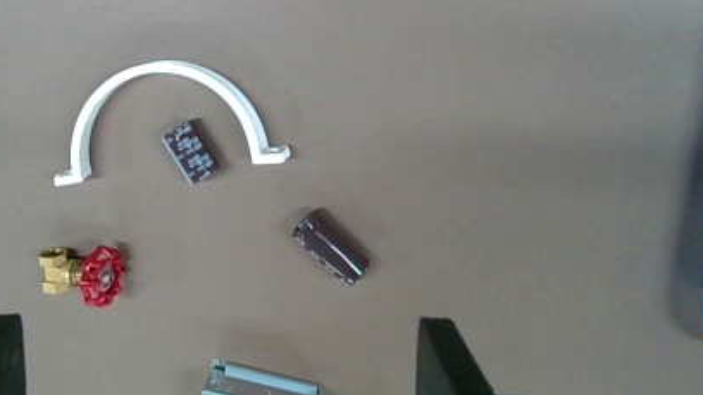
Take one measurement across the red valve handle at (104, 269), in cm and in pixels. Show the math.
True span ≈ 4.9 cm
Opposite edges: (95, 305), (110, 247)
Span in pixels = √((110 − 95)² + (305 − 247)²) = 60 px
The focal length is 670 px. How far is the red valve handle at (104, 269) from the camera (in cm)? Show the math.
Distance from the camera = focal length × true span ÷ span in pixels = 670 × 4.9 ÷ 60 = 54.7 cm
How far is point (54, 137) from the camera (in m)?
0.58
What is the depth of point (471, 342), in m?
0.56
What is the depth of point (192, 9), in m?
0.54
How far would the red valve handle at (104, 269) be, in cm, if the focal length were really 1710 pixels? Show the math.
Distance from the camera = focal length × true span ÷ span in pixels = 1710 × 4.9 ÷ 60 = 139.7 cm
